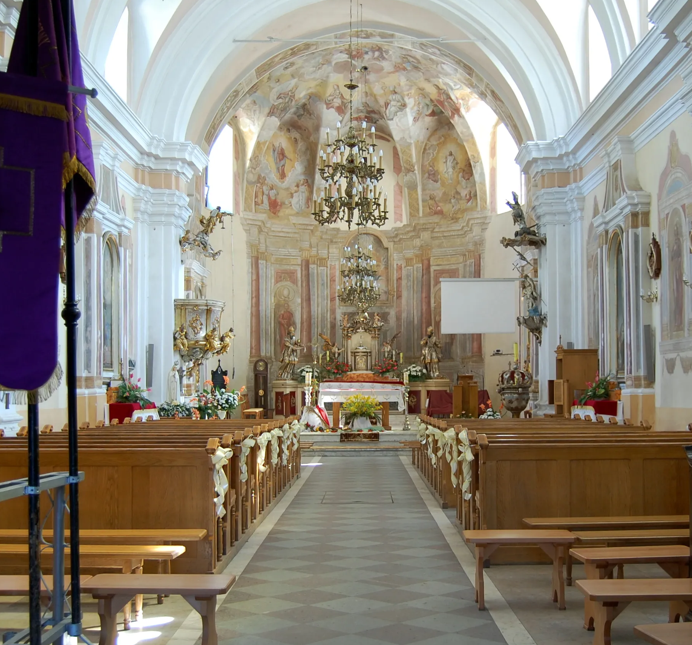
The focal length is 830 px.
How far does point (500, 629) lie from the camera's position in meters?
4.31

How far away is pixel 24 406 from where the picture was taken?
10.5 m

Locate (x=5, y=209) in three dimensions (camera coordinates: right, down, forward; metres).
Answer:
(-1.09, -0.36, 2.68)

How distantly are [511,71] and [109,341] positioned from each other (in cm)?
988

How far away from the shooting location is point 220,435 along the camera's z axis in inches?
313

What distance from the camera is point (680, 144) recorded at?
11.2 m

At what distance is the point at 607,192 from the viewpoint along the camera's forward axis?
1396 cm

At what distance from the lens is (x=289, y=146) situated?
2475cm

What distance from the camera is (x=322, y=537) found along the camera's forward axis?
23.1 ft

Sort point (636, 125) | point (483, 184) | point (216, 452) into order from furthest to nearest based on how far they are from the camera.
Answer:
point (483, 184), point (636, 125), point (216, 452)

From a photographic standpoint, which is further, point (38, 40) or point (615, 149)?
point (615, 149)

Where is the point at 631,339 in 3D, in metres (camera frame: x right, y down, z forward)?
(4.37, 0.26, 12.62)

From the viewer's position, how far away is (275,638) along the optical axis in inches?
166

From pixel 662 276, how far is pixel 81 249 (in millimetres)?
8647

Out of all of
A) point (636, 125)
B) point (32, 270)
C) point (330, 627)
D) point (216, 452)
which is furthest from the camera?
point (636, 125)

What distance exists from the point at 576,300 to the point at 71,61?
14.7 m

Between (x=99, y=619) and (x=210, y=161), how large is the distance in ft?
65.2

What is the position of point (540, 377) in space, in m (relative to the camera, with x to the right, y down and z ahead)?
(4.09, 1.16, 17.37)

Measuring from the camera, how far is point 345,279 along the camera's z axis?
74.3 feet

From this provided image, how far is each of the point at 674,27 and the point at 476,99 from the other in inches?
493

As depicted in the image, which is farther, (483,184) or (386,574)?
(483,184)

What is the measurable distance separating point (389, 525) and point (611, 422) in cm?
424

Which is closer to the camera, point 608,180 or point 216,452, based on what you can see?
point 216,452
